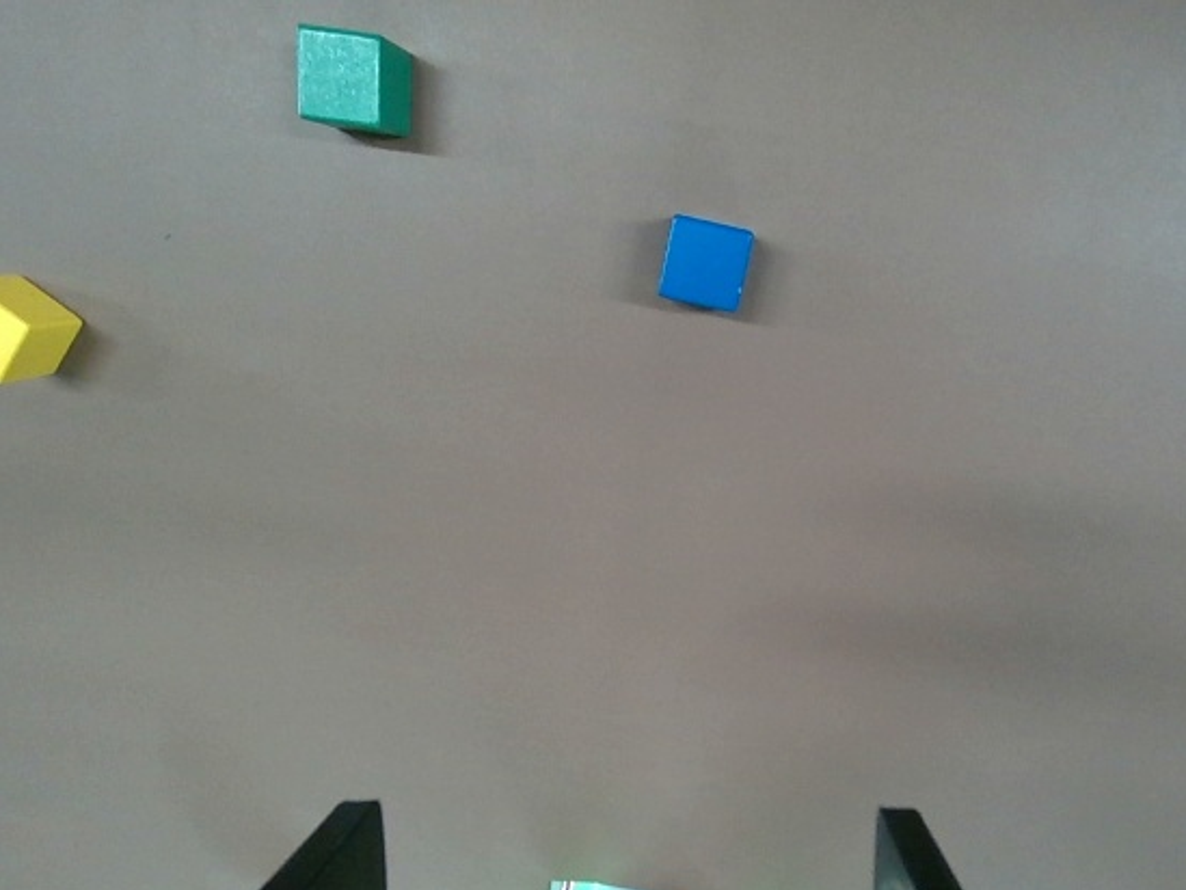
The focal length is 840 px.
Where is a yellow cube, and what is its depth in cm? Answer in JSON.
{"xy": [37, 329], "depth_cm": 53.6}
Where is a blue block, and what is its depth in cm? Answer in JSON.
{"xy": [705, 253], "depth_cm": 50.6}
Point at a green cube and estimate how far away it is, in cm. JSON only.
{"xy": [351, 74], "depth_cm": 47.5}
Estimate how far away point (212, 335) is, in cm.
57.4
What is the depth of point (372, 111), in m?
0.480
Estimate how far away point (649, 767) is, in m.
0.675
